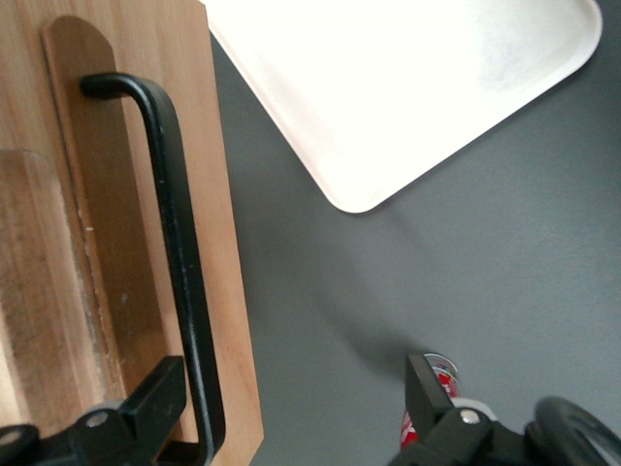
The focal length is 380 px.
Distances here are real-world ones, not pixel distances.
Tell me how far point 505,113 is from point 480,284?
0.164 metres

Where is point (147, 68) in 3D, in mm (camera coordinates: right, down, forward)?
(-81, -79, 178)

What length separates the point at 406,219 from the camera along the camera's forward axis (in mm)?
378

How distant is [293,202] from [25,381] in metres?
0.308

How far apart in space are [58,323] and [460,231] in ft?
1.090

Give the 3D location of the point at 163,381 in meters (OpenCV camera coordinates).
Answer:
(-0.049, 0.048, 0.120)

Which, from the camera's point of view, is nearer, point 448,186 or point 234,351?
point 234,351

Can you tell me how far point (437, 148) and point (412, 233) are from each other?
0.087 meters

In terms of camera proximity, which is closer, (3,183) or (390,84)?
(3,183)

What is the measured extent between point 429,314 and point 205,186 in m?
0.278

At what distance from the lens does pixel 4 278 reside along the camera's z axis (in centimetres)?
11.7

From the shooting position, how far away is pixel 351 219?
395mm

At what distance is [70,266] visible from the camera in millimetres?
136

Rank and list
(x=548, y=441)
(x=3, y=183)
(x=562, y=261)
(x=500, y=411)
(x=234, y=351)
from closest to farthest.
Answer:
(x=548, y=441) → (x=3, y=183) → (x=234, y=351) → (x=562, y=261) → (x=500, y=411)

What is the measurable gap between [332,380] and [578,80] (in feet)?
1.273

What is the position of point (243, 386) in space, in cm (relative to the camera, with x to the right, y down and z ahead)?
(-4.8, 10.3, 24.9)

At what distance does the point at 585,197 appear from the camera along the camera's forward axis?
329 millimetres

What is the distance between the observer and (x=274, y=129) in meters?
0.398

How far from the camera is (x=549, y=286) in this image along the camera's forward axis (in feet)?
1.158

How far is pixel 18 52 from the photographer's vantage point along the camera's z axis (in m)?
0.121

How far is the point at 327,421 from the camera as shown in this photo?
46.0cm

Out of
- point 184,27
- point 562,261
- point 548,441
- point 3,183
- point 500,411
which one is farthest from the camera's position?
point 500,411

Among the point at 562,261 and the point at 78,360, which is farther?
the point at 562,261
